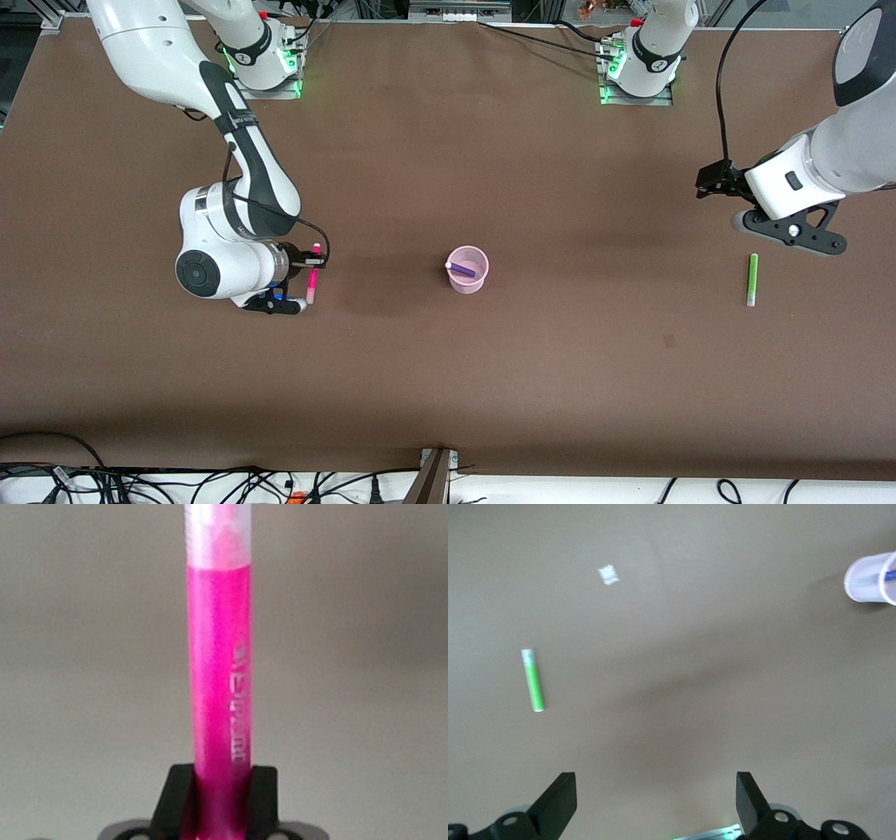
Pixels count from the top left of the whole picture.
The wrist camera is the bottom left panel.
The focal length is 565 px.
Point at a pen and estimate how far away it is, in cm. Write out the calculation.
Location: (218, 667)
Edge pixels: (189, 653), (251, 653)
Span in the image = 251 - 189 = 62 px
Actual span ≈ 1.5 cm
Depth = focal length × actual span / span in the image = 565 × 1.5 / 62 = 13.7 cm
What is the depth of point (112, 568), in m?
0.24
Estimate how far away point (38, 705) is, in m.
0.29
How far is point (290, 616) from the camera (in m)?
0.24
